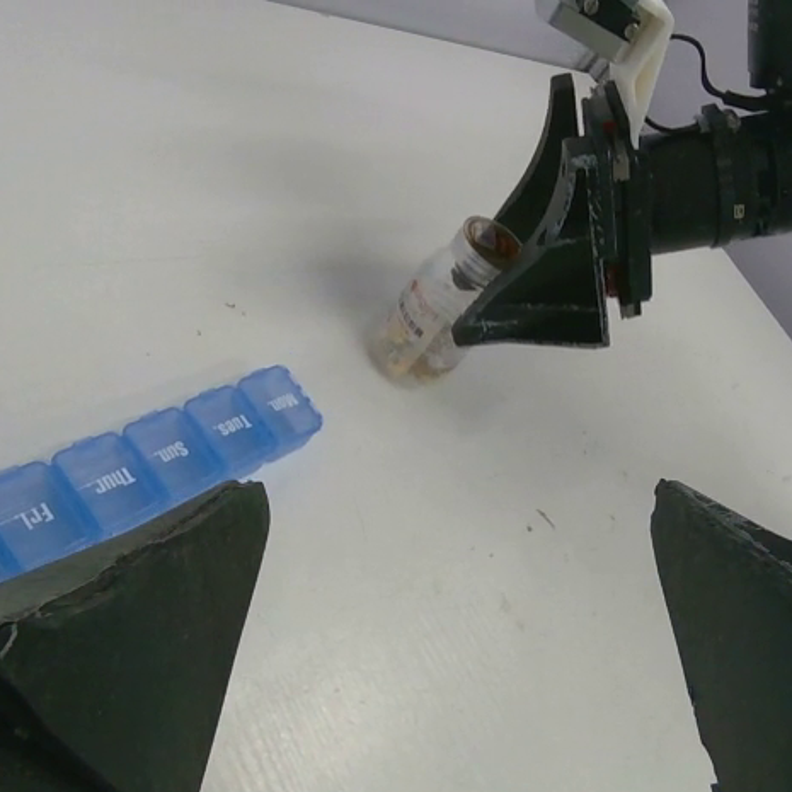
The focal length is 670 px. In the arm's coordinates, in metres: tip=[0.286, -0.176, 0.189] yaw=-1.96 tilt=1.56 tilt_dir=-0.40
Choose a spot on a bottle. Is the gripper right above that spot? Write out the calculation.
Bottle: at (413, 348)
Where the gripper would land: (239, 692)
Error right in the image ≈ 0.050 m
Error up in the image ≈ 0.189 m
Image right, in the arm's axes = (cos(yaw), sin(yaw)) = (cos(-1.96), sin(-1.96)) = (-0.379, -0.925)
Image up, in the arm's axes = (-sin(yaw), cos(yaw)) = (0.925, -0.379)
Move = error right · image right + error up · image up = 0.050 · (-0.379, -0.925) + 0.189 · (0.925, -0.379) = (0.156, -0.118) m
Target = tip + move = (0.286, -0.176) + (0.156, -0.118) = (0.442, -0.294) m
Length of the move = √(0.156² + (-0.118)²) = 0.196 m
Lined up (within 0.02 m)? 0.196 ≥ 0.02, so no
